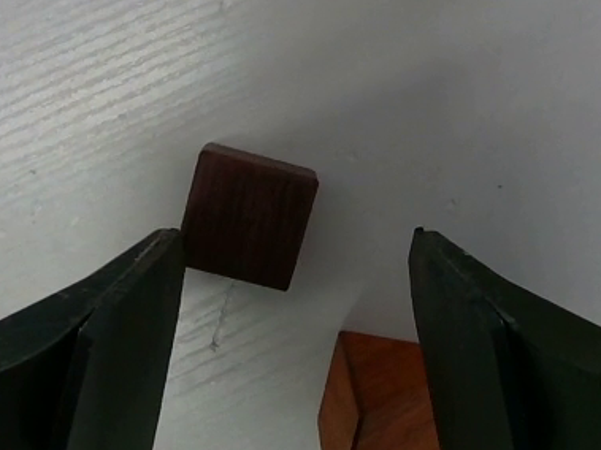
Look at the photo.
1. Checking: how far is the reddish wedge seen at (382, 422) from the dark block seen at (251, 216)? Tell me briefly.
Close to 56 millimeters.
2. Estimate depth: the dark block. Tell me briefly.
151 millimeters from the camera.
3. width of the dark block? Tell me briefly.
I'd put it at 29 millimeters.
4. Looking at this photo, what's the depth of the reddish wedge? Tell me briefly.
Depth: 141 millimeters.
